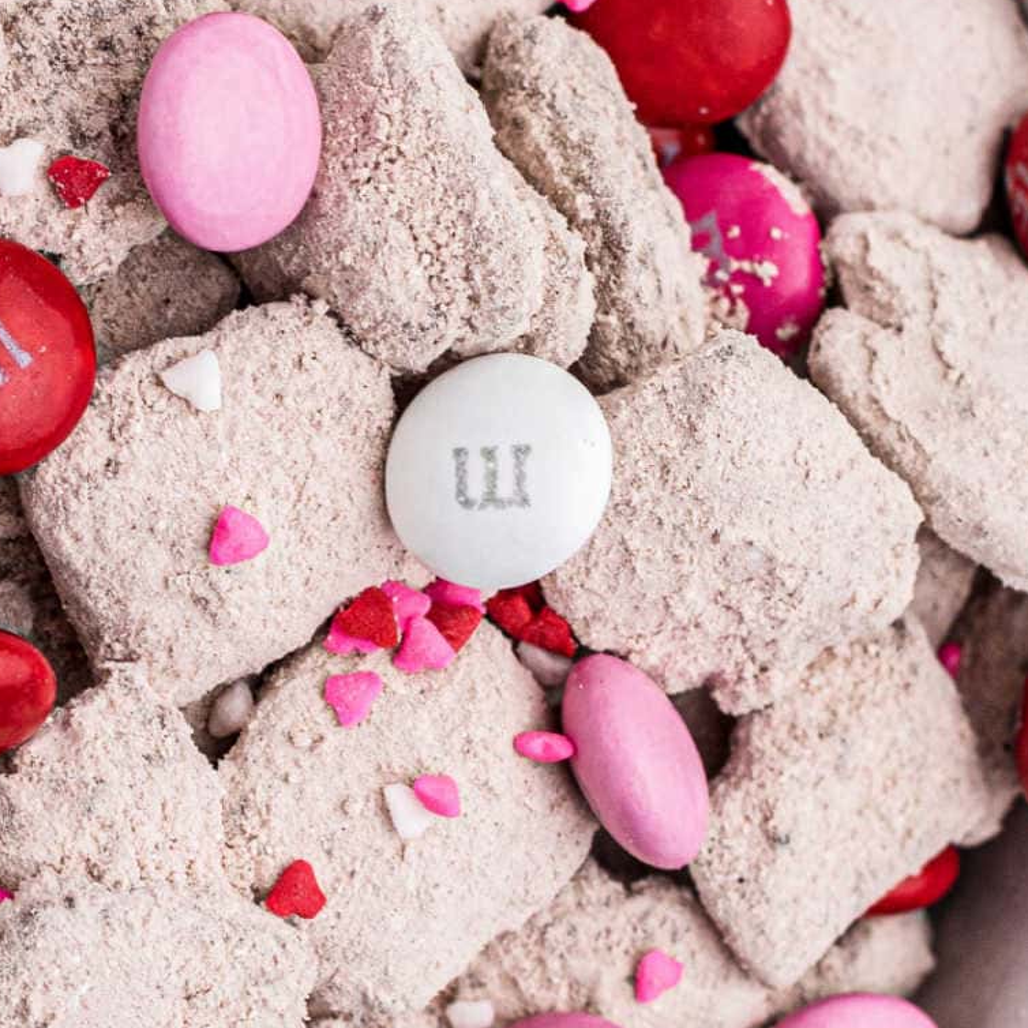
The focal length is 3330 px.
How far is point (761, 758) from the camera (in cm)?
20.9
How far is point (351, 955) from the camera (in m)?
0.20
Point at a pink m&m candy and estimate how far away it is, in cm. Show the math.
Location: (228, 132)
Opposite edges: (224, 12), (231, 250)
Apparent span = √((231 − 224)² + (250 − 12)²) = 238 px
Real span ≈ 1.3 cm
Depth = focal length × real span ÷ apparent span = 3330 × 1.3 ÷ 238 = 18.2 cm
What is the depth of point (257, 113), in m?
0.19
